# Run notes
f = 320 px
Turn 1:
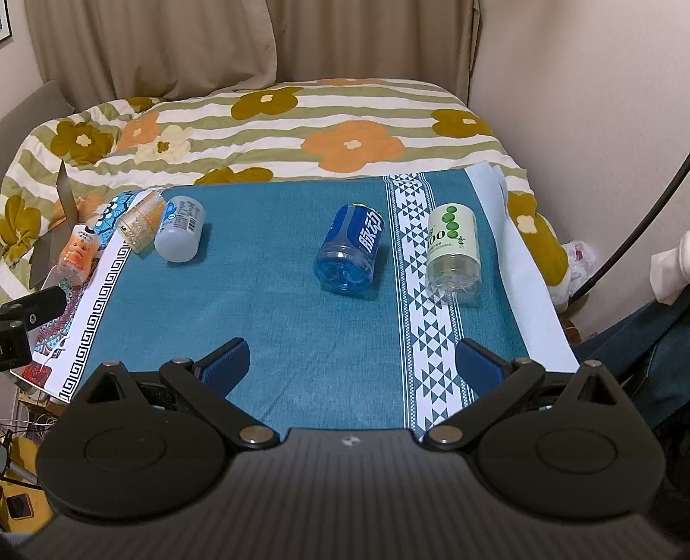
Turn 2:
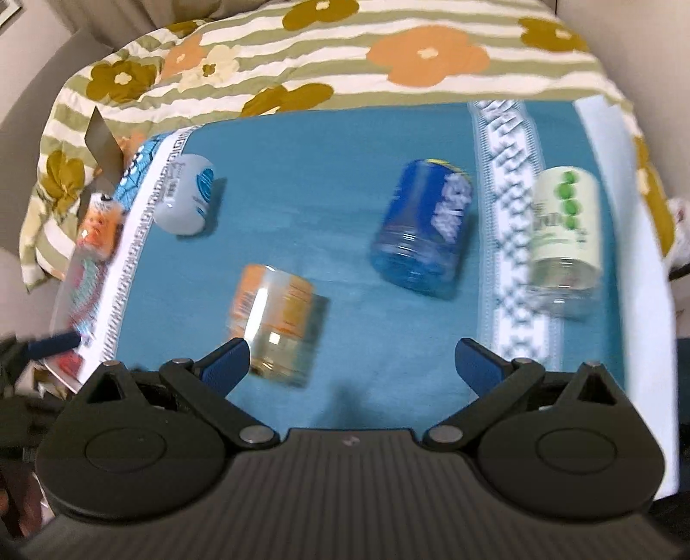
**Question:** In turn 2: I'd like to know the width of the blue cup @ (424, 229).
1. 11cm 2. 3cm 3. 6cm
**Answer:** 3

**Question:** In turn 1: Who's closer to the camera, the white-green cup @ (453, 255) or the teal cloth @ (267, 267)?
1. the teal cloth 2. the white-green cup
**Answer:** 2

